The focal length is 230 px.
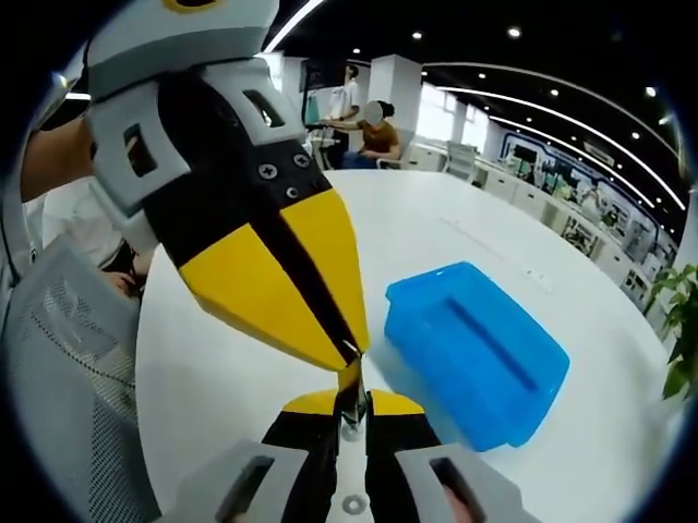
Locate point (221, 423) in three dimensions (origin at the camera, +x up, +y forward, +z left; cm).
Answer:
(-11.4, 13.0, 10.1)

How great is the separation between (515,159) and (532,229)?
3360mm

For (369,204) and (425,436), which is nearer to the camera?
(425,436)

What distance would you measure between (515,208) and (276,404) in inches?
38.98

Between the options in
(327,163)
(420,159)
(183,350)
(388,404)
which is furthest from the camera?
(420,159)

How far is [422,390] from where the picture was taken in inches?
6.87

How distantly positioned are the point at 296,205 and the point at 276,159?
18mm

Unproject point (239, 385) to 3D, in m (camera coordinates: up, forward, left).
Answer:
(-0.091, 0.160, 0.094)

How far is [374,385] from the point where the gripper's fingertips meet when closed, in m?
0.062

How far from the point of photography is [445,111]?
366.0 centimetres

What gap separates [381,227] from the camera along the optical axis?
0.408 m

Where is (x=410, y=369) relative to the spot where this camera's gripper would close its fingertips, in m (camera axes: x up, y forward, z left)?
(-0.023, 0.065, -0.049)

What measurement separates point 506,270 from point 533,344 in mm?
210

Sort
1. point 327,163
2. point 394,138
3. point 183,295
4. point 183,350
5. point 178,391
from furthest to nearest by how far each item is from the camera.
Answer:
point 327,163 > point 394,138 > point 183,295 > point 183,350 > point 178,391

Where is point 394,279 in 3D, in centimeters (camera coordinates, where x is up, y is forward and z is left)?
(-0.4, 29.2, -5.4)

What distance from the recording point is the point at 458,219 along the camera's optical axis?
49.6 centimetres

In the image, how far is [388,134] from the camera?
5.985 feet

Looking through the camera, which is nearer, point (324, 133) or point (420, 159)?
point (324, 133)

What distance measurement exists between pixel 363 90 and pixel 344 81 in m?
2.558

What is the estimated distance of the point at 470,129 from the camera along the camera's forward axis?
401.0 centimetres

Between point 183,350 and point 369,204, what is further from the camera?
point 369,204

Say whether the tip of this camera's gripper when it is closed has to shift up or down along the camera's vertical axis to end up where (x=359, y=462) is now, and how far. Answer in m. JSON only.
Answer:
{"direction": "down", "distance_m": 0.070}

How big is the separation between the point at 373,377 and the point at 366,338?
0.132m

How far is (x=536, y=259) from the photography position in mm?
396

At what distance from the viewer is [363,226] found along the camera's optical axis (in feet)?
1.329

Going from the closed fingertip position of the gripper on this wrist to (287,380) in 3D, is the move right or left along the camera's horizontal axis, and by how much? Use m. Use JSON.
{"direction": "left", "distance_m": 0.058}

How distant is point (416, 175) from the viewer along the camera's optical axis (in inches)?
32.39
